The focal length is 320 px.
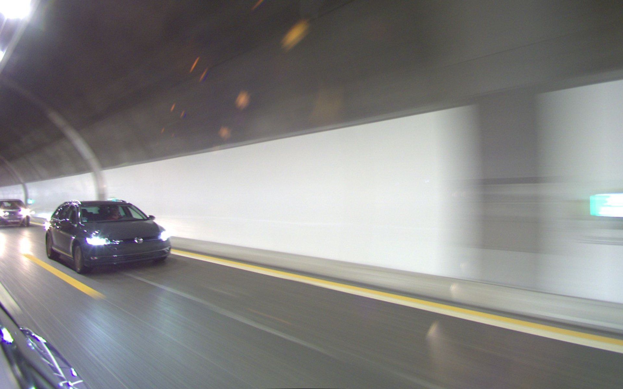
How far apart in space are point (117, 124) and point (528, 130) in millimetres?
14660

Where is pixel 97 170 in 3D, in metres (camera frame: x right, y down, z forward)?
(-11.65, -1.25, 18.06)

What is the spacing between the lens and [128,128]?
13461 mm

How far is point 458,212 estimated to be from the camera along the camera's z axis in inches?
235

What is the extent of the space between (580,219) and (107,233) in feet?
30.8

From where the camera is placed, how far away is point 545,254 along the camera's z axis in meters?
5.02

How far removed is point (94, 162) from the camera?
17.8 metres

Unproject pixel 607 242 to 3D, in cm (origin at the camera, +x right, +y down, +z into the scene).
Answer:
(424, 68, 456)

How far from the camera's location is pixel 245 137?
9532mm

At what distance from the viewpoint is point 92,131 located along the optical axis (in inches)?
616

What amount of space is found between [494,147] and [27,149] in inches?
1173

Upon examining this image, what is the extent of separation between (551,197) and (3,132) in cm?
3150

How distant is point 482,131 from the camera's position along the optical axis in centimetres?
560

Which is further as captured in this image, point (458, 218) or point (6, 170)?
point (6, 170)

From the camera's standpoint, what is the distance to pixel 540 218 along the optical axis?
5.12 metres

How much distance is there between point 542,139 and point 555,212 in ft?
3.68

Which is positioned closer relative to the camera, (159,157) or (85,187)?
(159,157)

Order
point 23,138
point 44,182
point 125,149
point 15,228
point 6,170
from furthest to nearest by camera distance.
point 6,170
point 44,182
point 23,138
point 15,228
point 125,149

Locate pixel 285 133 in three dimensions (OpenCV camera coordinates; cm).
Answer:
(-55, -154, 853)

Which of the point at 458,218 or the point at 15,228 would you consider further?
the point at 15,228

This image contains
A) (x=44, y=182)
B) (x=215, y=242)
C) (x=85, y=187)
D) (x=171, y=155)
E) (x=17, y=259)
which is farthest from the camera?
(x=44, y=182)

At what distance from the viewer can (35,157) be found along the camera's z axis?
23958 millimetres

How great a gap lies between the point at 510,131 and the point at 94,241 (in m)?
8.71
